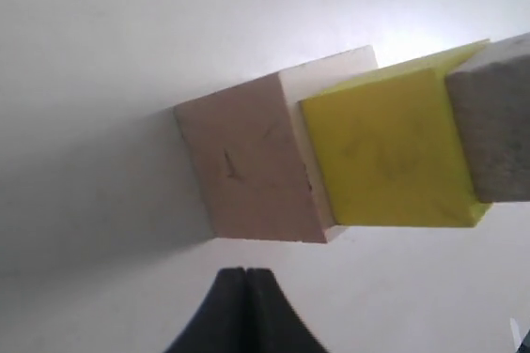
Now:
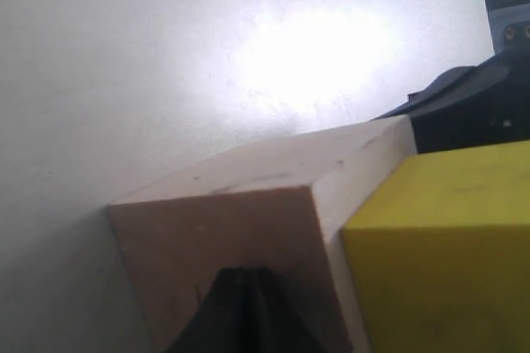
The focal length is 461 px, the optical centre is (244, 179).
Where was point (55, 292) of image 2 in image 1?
[141, 148]
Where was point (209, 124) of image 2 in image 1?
[248, 76]
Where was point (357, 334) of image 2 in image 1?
[307, 164]
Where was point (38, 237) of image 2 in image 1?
[134, 114]
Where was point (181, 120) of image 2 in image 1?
[229, 69]
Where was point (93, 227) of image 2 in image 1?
[165, 118]
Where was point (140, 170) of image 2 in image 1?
[198, 93]
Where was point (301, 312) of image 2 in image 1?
[276, 151]
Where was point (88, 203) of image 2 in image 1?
[164, 103]
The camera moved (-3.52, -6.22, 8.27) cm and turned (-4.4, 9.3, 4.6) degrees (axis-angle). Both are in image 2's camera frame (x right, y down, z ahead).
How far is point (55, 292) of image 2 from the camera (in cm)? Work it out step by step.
Match in image 1: (141, 148)
Lens distortion: small
With the camera's turn undone = (141, 148) rotated by (4.4, -9.3, -4.6) degrees = (54, 122)
Parallax in y = 122 − 292 = -170 px
Pixels from centre = 122 − 179 = -57 px
Depth = (focal length × move down − pixels from centre × move ahead) ÷ parallax = (461 × (-6.22) − (-57) × 8.27) ÷ (-170) = (-2867.42 − (-471.39)) ÷ (-170) = -2396.03 ÷ (-170) = 14.1 cm
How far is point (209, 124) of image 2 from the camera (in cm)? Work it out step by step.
Match in image 1: (248, 76)
Lens distortion: small
With the camera's turn undone = (248, 76) rotated by (4.4, -9.3, -4.6) degrees = (162, 39)
Parallax in y = 39 − 124 = -85 px
Pixels from centre = 39 − 179 = -140 px
Depth = (focal length × move down − pixels from centre × move ahead) ÷ parallax = (461 × (-6.22) − (-140) × 8.27) ÷ (-85) = (-2867.42 − (-1157.8)) ÷ (-85) = -1709.62 ÷ (-85) = 20.1 cm
